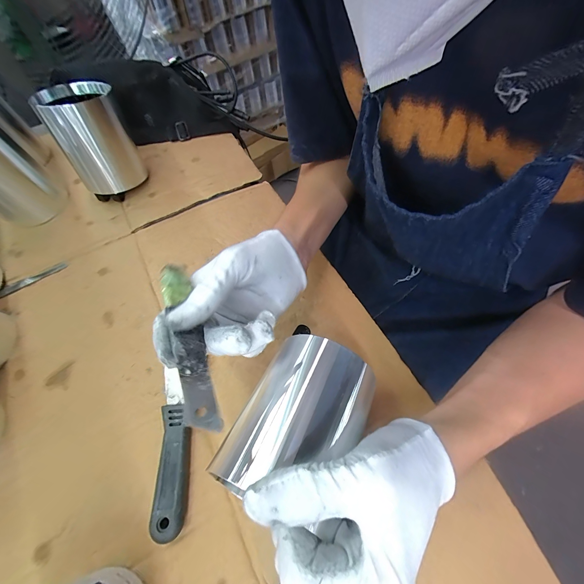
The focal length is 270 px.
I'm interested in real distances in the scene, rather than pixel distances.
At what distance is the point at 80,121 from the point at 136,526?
444 millimetres

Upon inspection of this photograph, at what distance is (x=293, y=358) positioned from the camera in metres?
0.216

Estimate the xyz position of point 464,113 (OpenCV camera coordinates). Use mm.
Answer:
(135, -140, 214)

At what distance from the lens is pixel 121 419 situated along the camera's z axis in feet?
0.882

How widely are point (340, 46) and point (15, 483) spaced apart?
47.9cm

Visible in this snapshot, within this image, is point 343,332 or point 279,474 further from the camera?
point 343,332

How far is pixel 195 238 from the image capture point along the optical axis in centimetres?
36.7

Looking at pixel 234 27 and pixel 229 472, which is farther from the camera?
pixel 234 27

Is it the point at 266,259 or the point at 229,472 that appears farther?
the point at 266,259

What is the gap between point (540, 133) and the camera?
183mm

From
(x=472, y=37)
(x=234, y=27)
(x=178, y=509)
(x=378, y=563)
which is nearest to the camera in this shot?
(x=378, y=563)

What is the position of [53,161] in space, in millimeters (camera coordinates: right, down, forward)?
(-416, -228, 475)

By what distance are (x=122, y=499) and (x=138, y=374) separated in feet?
0.350

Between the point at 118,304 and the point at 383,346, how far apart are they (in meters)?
0.310

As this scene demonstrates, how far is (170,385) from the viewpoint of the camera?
0.270 m

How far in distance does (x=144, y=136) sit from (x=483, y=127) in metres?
0.496

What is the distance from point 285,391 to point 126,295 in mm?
246

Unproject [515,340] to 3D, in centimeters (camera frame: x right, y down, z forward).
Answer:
(19.5, 4.2, 23.7)

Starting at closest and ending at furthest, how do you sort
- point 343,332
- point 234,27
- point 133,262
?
point 343,332 < point 133,262 < point 234,27

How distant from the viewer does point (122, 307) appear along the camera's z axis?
0.323m

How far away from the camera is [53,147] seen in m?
0.486

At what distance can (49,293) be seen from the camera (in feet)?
1.109

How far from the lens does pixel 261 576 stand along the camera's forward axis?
8.16 inches
